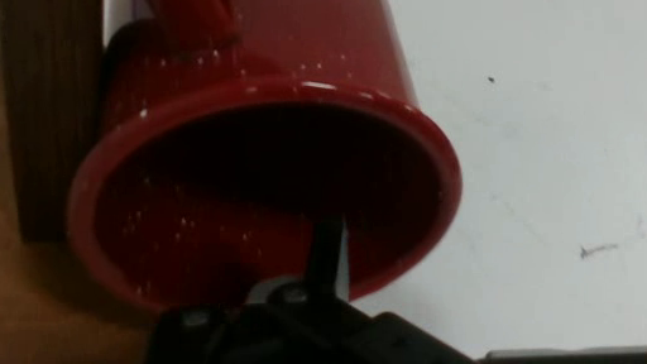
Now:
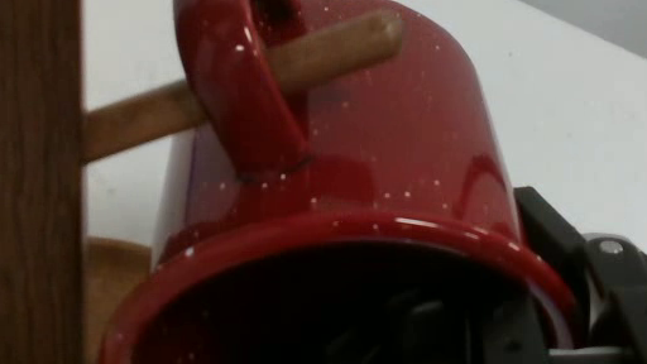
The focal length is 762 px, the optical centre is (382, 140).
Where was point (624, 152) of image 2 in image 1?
[602, 21]
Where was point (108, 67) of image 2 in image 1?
out of view
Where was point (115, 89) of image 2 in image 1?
out of view
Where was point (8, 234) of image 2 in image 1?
out of view
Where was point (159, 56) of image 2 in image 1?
out of view
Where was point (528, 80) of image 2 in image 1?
out of view
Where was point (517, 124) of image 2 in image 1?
out of view
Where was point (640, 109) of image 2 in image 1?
out of view
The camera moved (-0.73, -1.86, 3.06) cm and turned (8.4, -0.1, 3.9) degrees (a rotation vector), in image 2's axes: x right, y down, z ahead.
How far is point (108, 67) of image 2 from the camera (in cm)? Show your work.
Same point in image 1: out of view, so can't triangulate
Depth ~ 36.9 cm
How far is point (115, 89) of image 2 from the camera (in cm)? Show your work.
Same point in image 1: out of view, so can't triangulate
Depth ~ 35.9 cm
